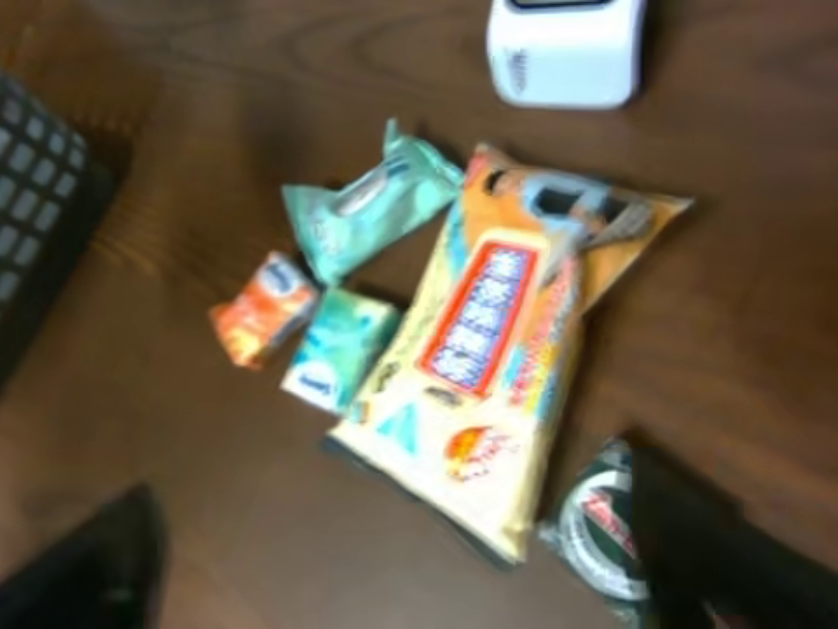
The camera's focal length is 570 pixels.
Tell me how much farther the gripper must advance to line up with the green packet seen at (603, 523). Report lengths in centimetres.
12.9 cm.
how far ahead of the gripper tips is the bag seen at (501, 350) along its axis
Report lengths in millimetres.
187 mm.
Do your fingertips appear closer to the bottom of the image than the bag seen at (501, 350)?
Yes.
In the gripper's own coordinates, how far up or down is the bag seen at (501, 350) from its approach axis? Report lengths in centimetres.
Down 6.8 cm.
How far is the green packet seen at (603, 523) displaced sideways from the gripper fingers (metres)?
Right 0.106 m.
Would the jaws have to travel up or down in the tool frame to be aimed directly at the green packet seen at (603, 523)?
Down.
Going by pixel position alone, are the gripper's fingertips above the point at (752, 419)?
No.
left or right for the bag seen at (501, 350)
Right.
